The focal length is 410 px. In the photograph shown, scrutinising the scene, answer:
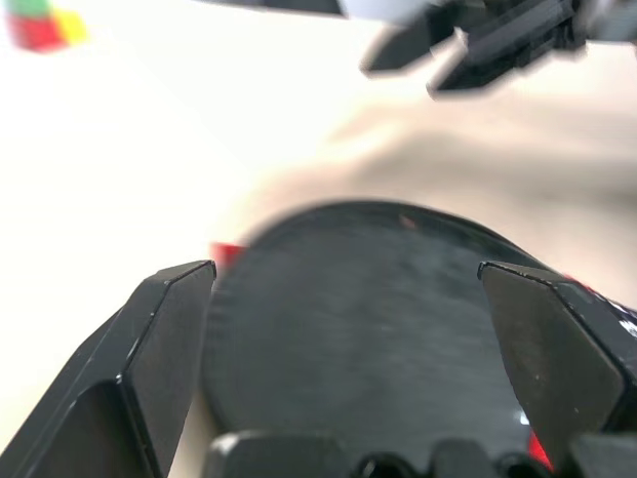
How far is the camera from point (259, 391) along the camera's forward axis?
0.594 ft

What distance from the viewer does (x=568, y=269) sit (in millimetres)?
243

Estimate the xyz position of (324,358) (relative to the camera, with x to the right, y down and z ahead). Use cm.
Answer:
(0.3, 5.8, 19.5)

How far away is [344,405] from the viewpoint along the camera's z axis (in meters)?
0.180

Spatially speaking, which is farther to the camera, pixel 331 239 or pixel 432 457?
pixel 331 239

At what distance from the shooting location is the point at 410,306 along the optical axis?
219 millimetres

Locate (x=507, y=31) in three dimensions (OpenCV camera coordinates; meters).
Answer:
(0.100, -0.111, 0.214)

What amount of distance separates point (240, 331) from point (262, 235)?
7.0 centimetres

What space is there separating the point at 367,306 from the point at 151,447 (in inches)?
6.43

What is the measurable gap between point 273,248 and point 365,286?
6.0cm

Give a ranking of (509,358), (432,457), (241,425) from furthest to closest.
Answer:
(241,425)
(509,358)
(432,457)

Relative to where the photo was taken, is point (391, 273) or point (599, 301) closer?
point (599, 301)

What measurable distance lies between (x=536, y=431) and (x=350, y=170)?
10.35 inches

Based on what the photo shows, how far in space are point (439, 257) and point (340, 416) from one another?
0.381 ft

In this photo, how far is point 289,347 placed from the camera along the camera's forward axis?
19.8 centimetres

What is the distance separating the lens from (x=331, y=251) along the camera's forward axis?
0.810ft

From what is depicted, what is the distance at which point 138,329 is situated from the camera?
0.065m

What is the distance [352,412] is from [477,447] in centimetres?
13.3

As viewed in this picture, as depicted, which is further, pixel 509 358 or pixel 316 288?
pixel 316 288

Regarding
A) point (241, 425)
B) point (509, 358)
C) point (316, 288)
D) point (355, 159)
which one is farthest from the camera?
point (355, 159)

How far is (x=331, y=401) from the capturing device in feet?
0.593

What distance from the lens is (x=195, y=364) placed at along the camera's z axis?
0.277 ft

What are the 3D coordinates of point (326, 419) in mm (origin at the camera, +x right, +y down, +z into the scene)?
(4, 78, 174)
